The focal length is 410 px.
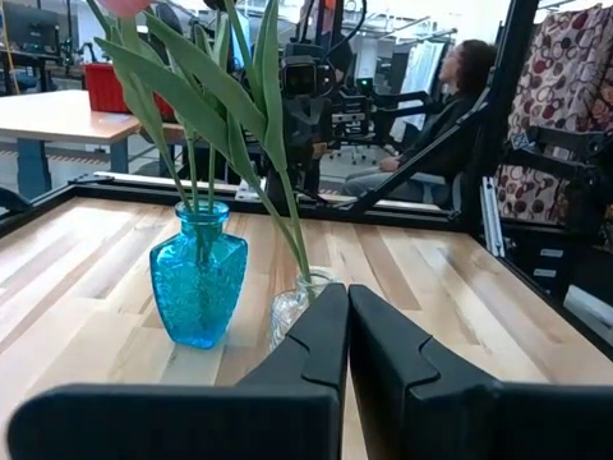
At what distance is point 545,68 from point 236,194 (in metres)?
3.27

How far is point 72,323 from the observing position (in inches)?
15.49

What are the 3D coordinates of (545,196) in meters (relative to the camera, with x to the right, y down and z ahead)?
(1.696, -0.240, 2.887)

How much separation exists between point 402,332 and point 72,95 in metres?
2.85

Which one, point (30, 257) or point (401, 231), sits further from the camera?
point (401, 231)

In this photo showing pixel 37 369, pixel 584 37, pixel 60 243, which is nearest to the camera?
pixel 37 369

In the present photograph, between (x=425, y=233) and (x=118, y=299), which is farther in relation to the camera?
(x=425, y=233)

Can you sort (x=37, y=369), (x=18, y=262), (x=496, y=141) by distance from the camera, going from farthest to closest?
(x=496, y=141) > (x=18, y=262) > (x=37, y=369)

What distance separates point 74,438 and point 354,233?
69.4 centimetres

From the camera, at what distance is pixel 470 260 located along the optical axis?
0.65 metres

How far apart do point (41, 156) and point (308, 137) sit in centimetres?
148.0

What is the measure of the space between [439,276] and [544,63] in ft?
10.90

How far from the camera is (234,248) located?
371 millimetres

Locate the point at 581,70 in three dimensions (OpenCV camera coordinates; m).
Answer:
(1.791, -1.035, 2.643)

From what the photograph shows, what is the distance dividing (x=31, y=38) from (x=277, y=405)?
17.714 ft

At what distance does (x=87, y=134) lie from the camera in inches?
53.78

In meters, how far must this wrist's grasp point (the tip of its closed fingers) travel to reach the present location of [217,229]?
0.27

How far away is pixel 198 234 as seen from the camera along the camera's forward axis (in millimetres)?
350

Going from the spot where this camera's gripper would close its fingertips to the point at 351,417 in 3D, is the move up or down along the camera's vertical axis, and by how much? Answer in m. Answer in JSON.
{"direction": "down", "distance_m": 0.126}

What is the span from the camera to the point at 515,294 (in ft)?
1.82

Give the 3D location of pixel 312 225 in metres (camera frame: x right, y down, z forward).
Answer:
(0.010, -0.008, 0.734)

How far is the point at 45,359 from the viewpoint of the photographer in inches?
13.58

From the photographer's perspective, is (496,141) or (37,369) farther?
(496,141)

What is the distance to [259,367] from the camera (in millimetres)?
64

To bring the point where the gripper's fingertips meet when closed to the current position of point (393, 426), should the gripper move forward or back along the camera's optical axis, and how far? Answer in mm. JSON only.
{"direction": "back", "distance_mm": 42}

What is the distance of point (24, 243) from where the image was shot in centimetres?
54.2

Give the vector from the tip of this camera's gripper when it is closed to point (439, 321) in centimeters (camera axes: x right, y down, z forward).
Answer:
(14.1, 8.5, 36.0)
